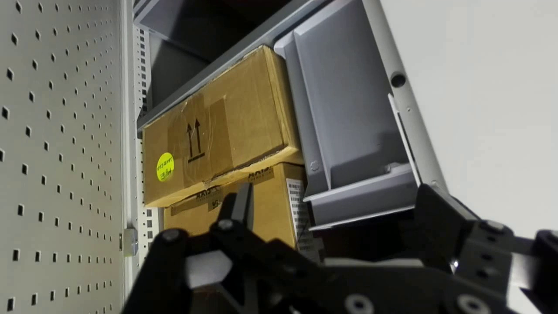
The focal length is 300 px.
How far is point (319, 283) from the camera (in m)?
0.08
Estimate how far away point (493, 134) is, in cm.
25.2
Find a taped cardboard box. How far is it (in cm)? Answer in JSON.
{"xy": [248, 118], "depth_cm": 50.8}
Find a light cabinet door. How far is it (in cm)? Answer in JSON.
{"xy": [488, 95], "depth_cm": 25.6}
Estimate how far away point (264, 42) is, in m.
0.51
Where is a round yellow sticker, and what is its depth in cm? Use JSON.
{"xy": [165, 166], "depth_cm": 64.0}
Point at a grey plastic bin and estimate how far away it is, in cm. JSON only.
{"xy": [349, 87], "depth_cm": 40.7}
